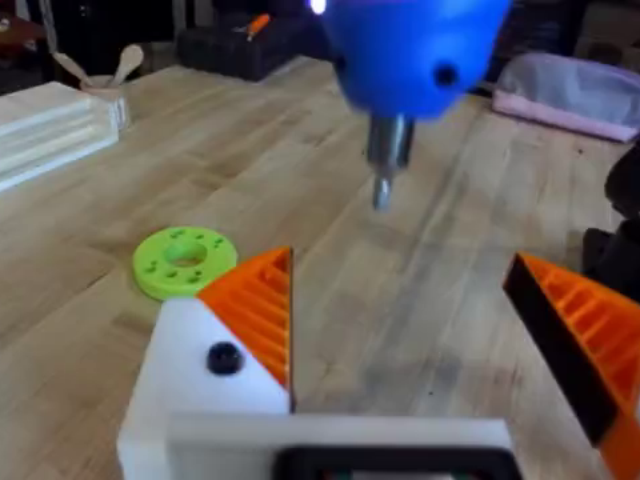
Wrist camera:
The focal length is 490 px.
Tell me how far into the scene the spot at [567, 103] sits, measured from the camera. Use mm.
817

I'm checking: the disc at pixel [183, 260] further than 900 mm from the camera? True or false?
false

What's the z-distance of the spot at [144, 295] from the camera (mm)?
406

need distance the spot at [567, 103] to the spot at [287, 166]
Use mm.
495

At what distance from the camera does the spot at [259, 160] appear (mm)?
630

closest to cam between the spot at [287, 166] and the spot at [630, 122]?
spot at [287, 166]

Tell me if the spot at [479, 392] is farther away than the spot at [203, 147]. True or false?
false

